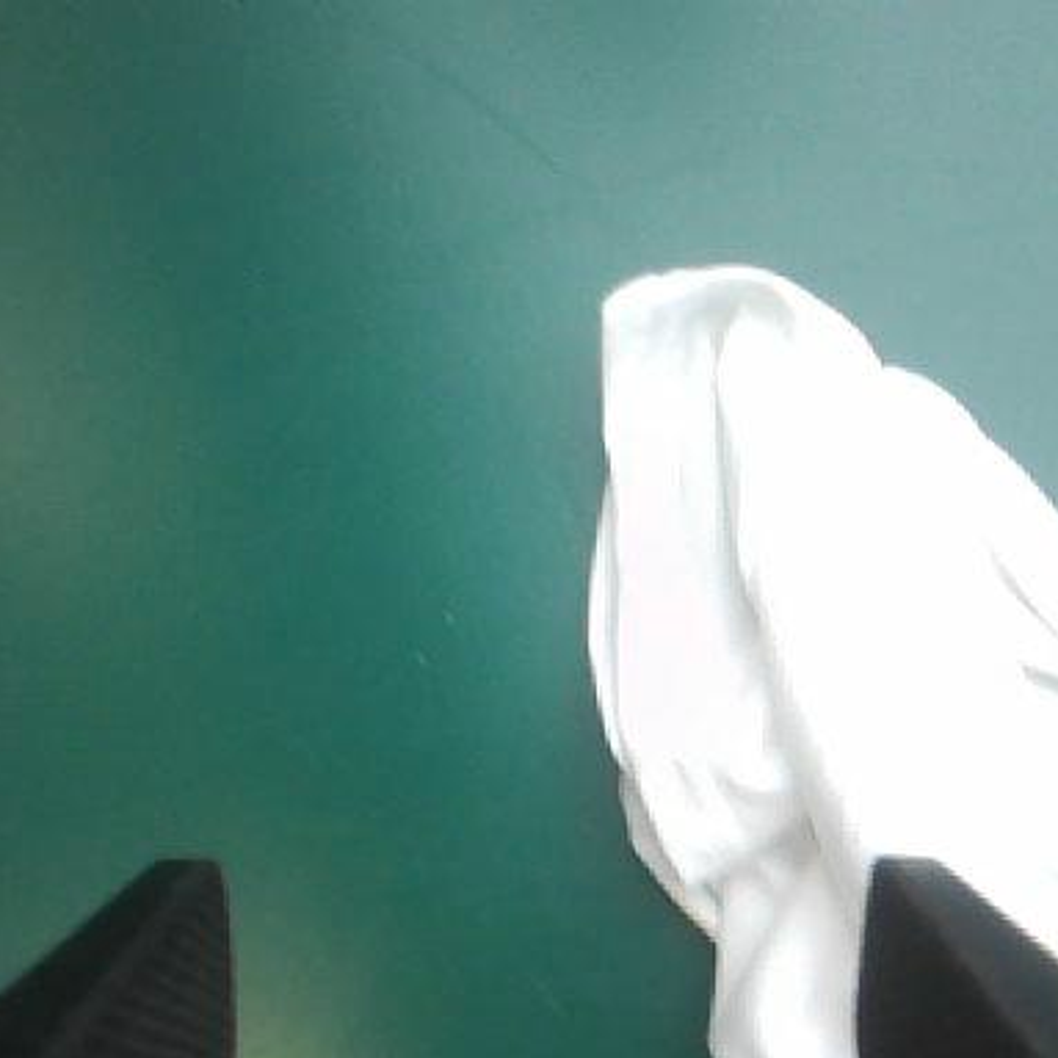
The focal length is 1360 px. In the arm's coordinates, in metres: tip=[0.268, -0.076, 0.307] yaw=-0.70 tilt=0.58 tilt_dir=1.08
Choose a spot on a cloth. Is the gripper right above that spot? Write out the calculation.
Cloth: at (863, 650)
Going straight down, the gripper lands at: (679, 904)
Gap right in the picture ≈ 0.048 m
Gap up in the picture ≈ 0.059 m
Picture right, in the arm's axes = (cos(yaw), sin(yaw)) = (cos(-0.70), sin(-0.70)) = (0.765, -0.644)
Picture up, in the arm's axes = (-sin(yaw), cos(yaw)) = (0.644, 0.765)
Move = gap right × picture right + gap up × picture up = 0.048 × (0.765, -0.644) + 0.059 × (0.644, 0.765) = (0.075, 0.014) m
New position = tip + move = (0.268, -0.076) + (0.075, 0.014) = (0.343, -0.062) m
Length of the move = √(0.075² + 0.014²) = 0.076 m
Lined up (within 0.02 m)? 0.076 ≥ 0.02, so no
